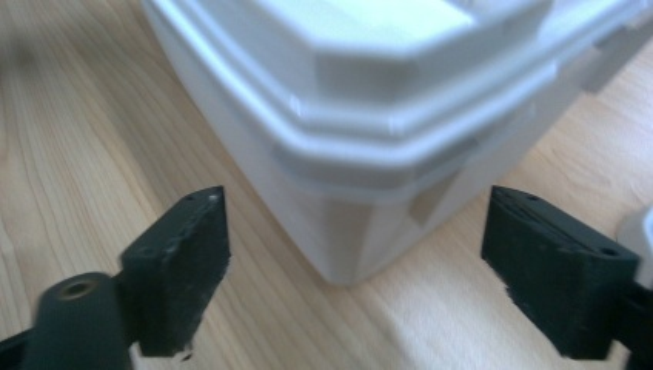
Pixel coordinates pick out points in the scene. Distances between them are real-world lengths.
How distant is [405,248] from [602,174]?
138mm

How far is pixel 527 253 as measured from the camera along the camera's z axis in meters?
0.075

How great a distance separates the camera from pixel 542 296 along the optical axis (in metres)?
0.072

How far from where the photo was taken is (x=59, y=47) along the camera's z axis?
0.278 m

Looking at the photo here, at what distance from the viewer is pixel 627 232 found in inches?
7.05

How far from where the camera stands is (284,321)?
16.3 cm

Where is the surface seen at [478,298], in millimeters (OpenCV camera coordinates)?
(76, 57, 167)

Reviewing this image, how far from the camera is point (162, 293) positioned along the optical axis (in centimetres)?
6.4

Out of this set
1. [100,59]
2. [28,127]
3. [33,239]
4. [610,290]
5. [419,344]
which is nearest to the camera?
[610,290]

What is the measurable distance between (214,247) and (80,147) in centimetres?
19.6

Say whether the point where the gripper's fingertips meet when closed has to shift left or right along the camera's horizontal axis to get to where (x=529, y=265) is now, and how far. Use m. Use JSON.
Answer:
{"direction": "right", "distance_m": 0.037}

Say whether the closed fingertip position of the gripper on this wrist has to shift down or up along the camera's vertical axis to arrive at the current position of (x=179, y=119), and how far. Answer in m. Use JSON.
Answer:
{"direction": "up", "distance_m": 0.052}

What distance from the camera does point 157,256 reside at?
64 mm

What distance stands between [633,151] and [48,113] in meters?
0.399

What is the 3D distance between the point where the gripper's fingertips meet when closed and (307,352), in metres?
0.085

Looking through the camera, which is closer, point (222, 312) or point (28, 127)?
point (222, 312)

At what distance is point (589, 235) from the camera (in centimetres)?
6.9

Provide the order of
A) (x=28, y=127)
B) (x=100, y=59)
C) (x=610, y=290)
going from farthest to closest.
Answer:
1. (x=100, y=59)
2. (x=28, y=127)
3. (x=610, y=290)

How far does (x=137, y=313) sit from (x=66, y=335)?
14 millimetres

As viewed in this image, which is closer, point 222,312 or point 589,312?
point 589,312

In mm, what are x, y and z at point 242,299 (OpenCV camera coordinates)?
(-42, 58, 168)

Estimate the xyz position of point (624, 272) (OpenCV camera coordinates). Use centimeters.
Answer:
(5.5, 1.6, 6.1)

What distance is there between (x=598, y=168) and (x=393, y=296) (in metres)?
0.156

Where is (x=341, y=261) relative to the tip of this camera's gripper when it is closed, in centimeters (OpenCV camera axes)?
(-0.3, 2.4, 2.1)

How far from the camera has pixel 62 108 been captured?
24.1cm

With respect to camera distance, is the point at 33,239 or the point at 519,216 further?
the point at 33,239

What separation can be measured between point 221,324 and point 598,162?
0.242 meters
